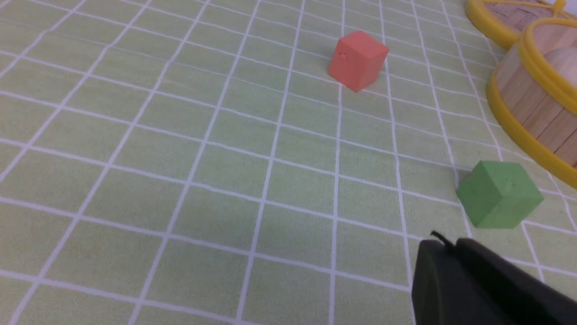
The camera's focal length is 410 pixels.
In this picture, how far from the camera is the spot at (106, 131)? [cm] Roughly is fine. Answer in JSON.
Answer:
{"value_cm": 26}
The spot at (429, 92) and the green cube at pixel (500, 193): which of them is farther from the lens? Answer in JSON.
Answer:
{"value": "spot at (429, 92)"}
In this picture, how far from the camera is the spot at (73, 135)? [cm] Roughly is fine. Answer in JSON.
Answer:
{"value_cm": 25}
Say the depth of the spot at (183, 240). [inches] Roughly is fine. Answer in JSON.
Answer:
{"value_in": 9}
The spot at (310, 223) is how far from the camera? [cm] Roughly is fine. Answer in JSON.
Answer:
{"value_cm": 25}
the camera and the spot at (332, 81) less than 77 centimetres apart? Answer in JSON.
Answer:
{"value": true}
